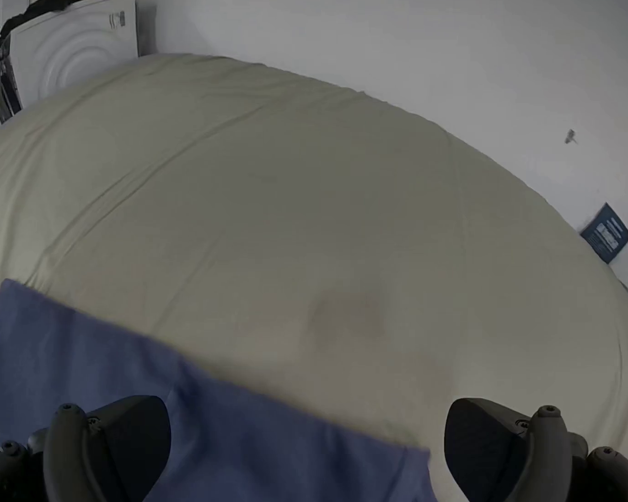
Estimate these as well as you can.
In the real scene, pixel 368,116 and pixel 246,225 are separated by 39.0cm, point to point.
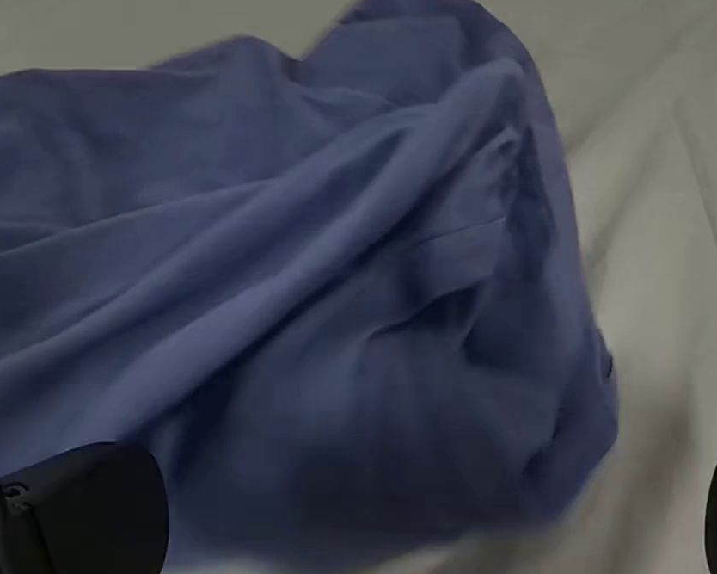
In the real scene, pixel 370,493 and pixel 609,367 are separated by 9.3cm, point to point.
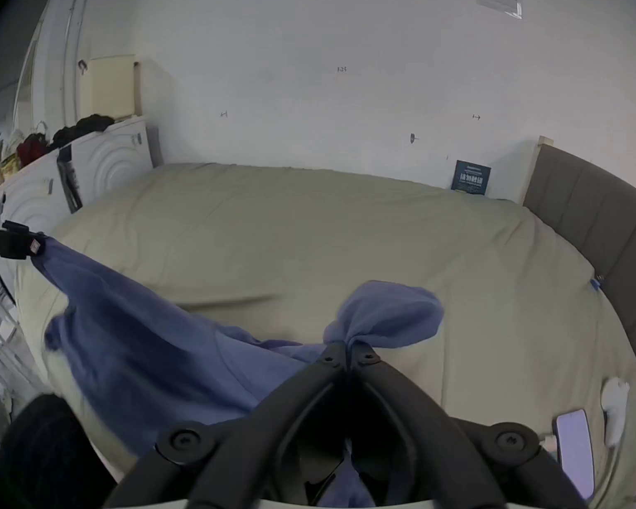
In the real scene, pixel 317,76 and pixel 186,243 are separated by 89.3cm, point to point.
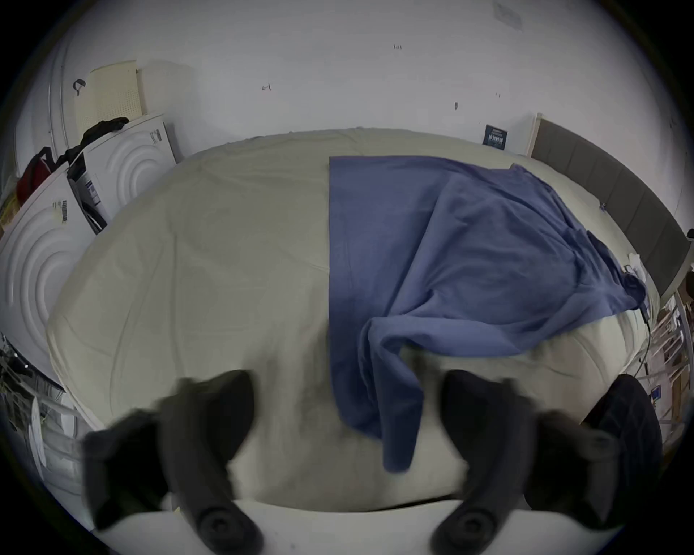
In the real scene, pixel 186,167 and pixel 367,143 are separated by 61.5cm, point to point.
